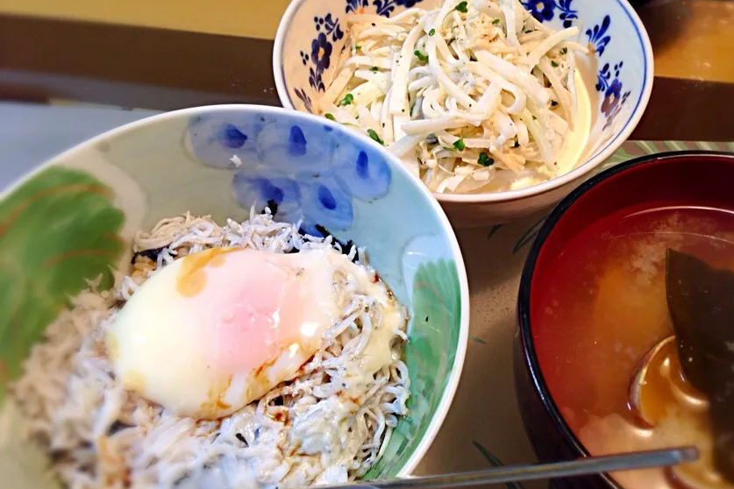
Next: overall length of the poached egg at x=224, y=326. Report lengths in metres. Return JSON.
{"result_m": 0.067}
